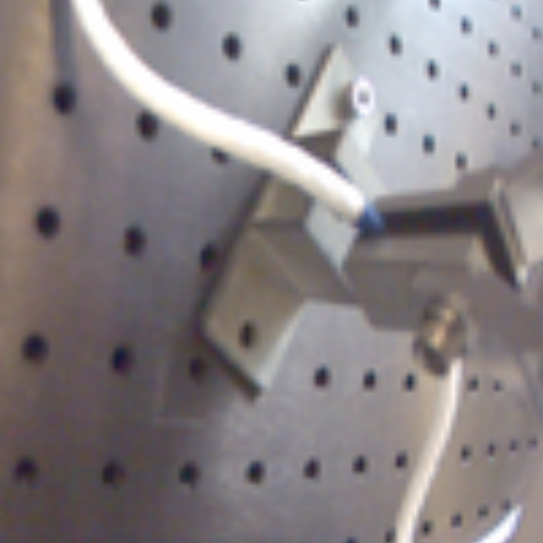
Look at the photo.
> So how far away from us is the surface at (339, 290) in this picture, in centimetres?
about 17.0 centimetres
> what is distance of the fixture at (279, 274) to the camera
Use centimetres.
about 18.0 centimetres
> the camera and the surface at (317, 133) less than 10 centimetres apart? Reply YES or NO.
NO
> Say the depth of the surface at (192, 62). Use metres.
about 0.162 metres
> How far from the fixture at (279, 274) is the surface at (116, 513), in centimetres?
about 7.4 centimetres
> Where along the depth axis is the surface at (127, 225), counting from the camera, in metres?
about 0.152 metres
